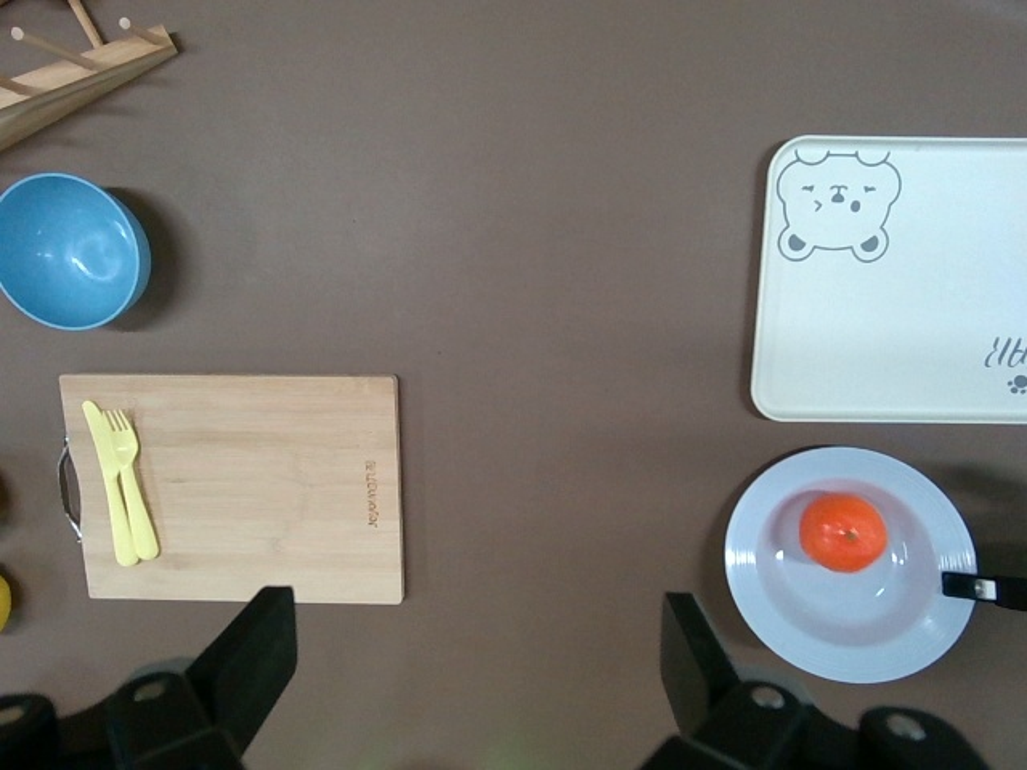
Looking at the plate at 875,624, how wide is it?
(A) 0.363 m
(B) 0.249 m
B
What would you say the width of the wooden cutting board at 268,474 is?
(A) 0.190 m
(B) 0.323 m
B
